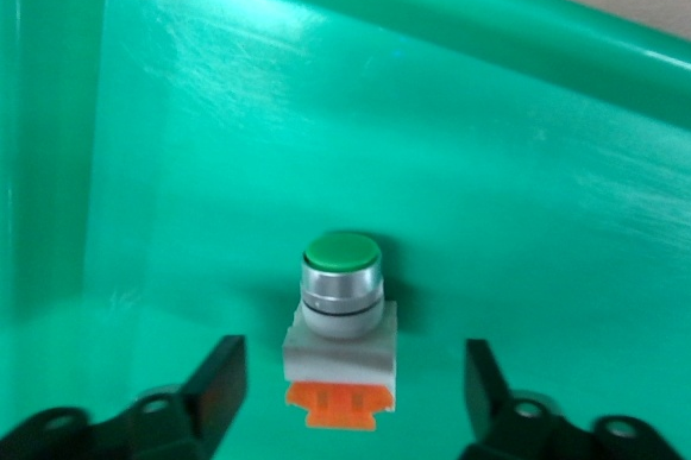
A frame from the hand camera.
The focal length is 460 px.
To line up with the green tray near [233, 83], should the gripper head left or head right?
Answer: Left
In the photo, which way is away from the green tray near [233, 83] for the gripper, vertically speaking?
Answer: Down
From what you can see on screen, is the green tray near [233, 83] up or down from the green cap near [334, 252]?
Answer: Up
